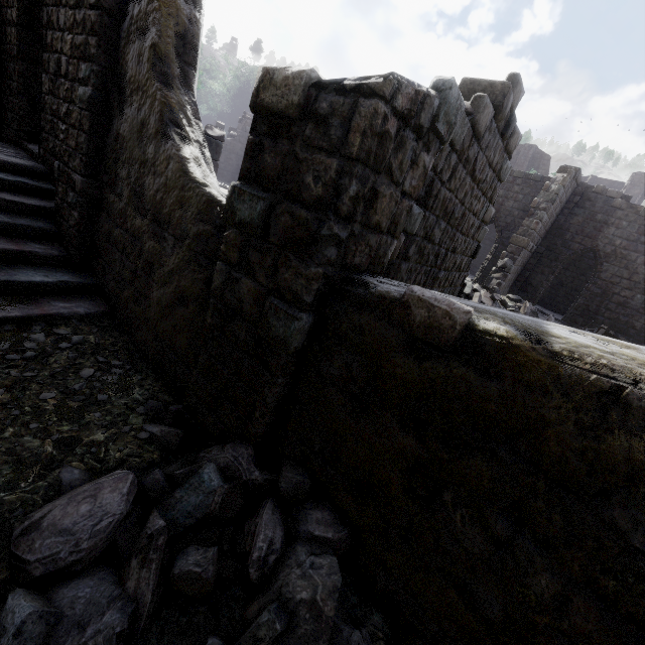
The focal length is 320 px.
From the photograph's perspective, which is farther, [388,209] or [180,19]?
[180,19]

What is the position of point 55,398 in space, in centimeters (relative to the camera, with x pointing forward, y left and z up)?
(418, 346, -99)

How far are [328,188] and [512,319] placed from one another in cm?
182

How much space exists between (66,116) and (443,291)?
8618mm

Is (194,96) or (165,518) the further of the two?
(194,96)

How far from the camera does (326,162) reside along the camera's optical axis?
263 cm

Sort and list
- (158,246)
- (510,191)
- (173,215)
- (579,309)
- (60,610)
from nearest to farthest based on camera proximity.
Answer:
(60,610) → (173,215) → (158,246) → (579,309) → (510,191)

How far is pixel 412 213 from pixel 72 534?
4943 mm

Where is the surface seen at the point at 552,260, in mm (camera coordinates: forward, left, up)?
(17969, -12831, 3453)

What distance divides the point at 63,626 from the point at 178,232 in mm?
4191

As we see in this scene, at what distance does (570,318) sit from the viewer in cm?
1773

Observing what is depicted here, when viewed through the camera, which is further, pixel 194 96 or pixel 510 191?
pixel 510 191

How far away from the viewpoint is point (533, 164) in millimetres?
35938

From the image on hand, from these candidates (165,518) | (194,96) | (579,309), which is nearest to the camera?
(165,518)

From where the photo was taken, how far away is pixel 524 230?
1441 cm

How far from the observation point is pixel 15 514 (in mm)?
2955

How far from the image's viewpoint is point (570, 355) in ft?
7.25

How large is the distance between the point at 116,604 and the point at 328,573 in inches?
64.8

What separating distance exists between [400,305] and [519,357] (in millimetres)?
942

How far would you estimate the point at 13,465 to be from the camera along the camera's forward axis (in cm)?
332

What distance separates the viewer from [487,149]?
18.0ft

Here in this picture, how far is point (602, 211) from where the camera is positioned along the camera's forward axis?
16625 mm

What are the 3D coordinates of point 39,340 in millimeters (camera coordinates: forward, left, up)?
(4965, 4352, -272)
